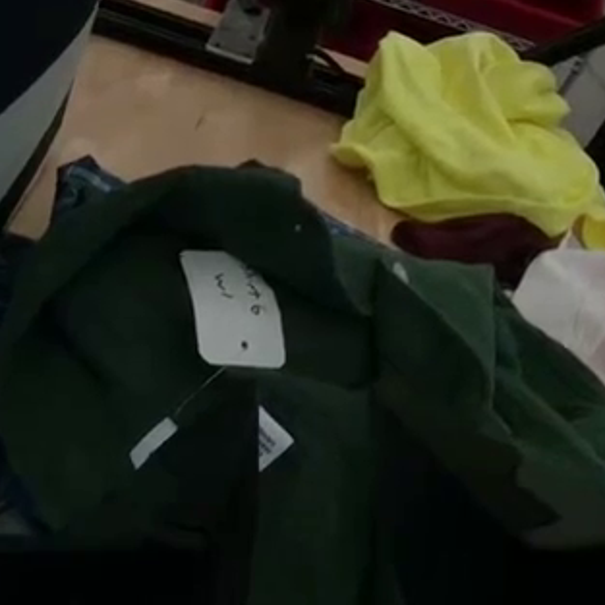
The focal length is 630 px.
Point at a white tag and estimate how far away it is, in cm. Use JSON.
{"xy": [230, 308], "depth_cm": 21.6}
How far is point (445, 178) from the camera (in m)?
0.526
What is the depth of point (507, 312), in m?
0.318
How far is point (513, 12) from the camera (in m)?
1.754
